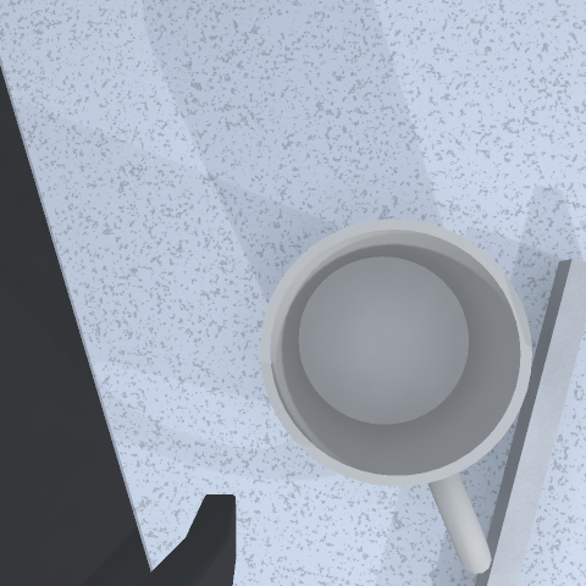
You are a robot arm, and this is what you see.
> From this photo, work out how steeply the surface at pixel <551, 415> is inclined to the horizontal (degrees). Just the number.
0
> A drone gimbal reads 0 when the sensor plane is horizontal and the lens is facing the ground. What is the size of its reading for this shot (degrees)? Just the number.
5
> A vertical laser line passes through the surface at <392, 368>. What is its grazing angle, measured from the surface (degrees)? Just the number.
90
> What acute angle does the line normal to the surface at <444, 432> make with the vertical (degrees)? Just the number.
86
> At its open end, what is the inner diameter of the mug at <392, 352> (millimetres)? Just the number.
74
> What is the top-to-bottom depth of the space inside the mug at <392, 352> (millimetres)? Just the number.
61
